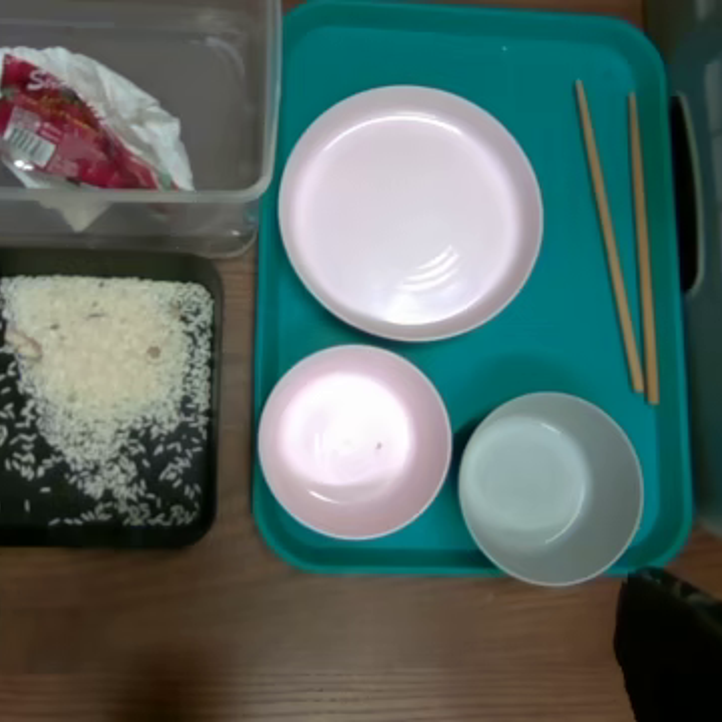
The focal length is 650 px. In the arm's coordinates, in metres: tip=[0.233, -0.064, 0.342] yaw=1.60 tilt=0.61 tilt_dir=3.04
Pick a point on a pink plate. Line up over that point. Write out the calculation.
Pink plate: at (353, 430)
Going straight down, the gripper lands at: (260, 489)
Gap right in the image ≈ 0.064 m
Gap up in the image ≈ 0.040 m
Image right, in the arm's axes = (cos(yaw), sin(yaw)) = (cos(1.60), sin(1.60)) = (-0.029, 1.000)
Image up, in the arm's axes = (-sin(yaw), cos(yaw)) = (-1.000, -0.029)
Move = gap right × image right + gap up × image up = 0.064 × (-0.029, 1.000) + 0.040 × (-1.000, -0.029) = (-0.042, 0.063) m
New position = tip + move = (0.233, -0.064) + (-0.042, 0.063) = (0.191, -0.001) m
Distance to move = √((-0.042)² + 0.063²) = 0.076 m
Already lined up (within 0.02 m)? 0.076 ≥ 0.02, so no
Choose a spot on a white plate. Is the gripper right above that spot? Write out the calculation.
White plate: at (412, 203)
Going straight down, the gripper lands at: (260, 489)
Gap right in the image ≈ 0.107 m
Gap up in the image ≈ 0.205 m
Image right, in the arm's axes = (cos(yaw), sin(yaw)) = (cos(1.60), sin(1.60)) = (-0.029, 1.000)
Image up, in the arm's axes = (-sin(yaw), cos(yaw)) = (-1.000, -0.029)
Move = gap right × image right + gap up × image up = 0.107 × (-0.029, 1.000) + 0.205 × (-1.000, -0.029) = (-0.208, 0.101) m
New position = tip + move = (0.233, -0.064) + (-0.208, 0.101) = (0.025, 0.037) m
Distance to move = √((-0.208)² + 0.101²) = 0.231 m
Lined up (within 0.02 m)? 0.231 ≥ 0.02, so no
